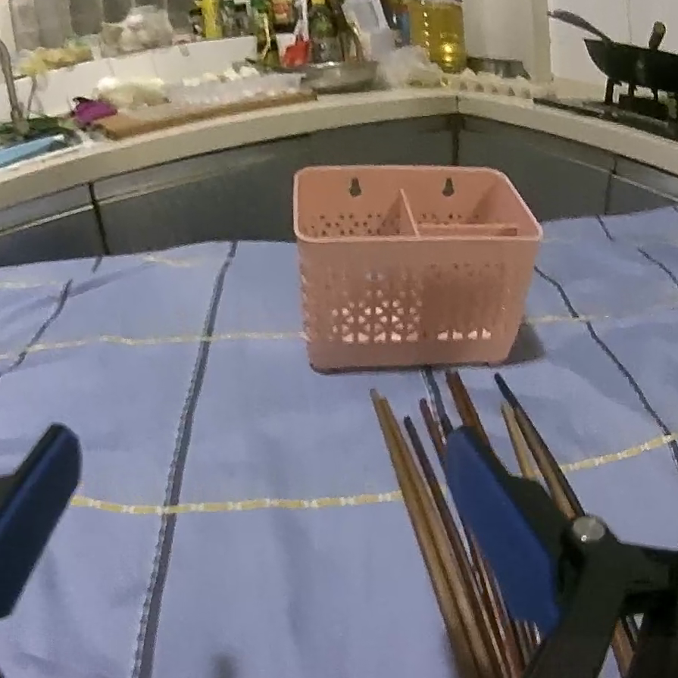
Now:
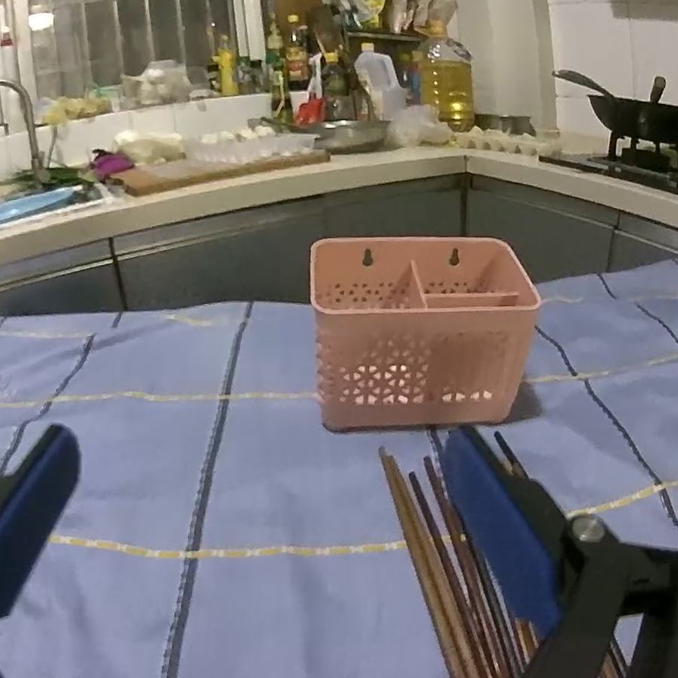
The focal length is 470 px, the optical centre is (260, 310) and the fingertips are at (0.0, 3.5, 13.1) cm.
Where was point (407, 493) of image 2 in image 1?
[401, 439]
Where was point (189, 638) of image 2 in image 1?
[166, 602]
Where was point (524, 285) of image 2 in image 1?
[524, 216]
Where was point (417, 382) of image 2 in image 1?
[411, 318]
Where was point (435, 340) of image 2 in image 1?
[429, 273]
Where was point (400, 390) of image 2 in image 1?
[392, 327]
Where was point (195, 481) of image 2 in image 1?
[174, 429]
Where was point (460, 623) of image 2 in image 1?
[461, 581]
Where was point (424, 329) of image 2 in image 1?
[416, 260]
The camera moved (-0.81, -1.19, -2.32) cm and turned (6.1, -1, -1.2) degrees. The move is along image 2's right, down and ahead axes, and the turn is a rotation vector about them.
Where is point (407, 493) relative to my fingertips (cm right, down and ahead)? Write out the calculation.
In image 1: (401, 439)
Lens distortion: too large to triangulate
Estimated depth ≈ 27.8 cm
Right of the camera ≈ 9.5 cm
Down from the camera ≈ 11.9 cm
Offset = (right, down, depth) - fingertips = (9.5, 11.9, 27.8) - (0.0, 3.5, 13.1) = (9.5, 8.4, 14.7) cm
Between the fingers? no
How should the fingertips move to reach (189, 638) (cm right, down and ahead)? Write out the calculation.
In image 1: (166, 602)
Lens distortion: too large to triangulate
Estimated depth ≈ 19.9 cm
Right of the camera ≈ -3.8 cm
Down from the camera ≈ 17.1 cm
Offset = (right, down, depth) - fingertips = (-3.8, 17.1, 19.9) - (0.0, 3.5, 13.1) = (-3.8, 13.6, 6.8) cm
Between the fingers? no
